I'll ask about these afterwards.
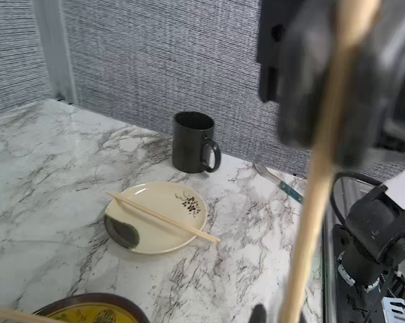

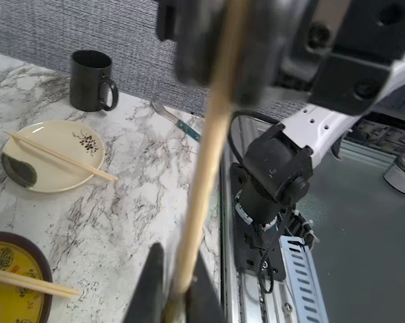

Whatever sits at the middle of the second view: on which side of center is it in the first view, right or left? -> right
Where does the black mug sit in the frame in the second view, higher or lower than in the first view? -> higher
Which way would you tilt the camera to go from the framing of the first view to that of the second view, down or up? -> down
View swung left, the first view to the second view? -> no
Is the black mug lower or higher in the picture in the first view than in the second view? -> lower
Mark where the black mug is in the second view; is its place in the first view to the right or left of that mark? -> right
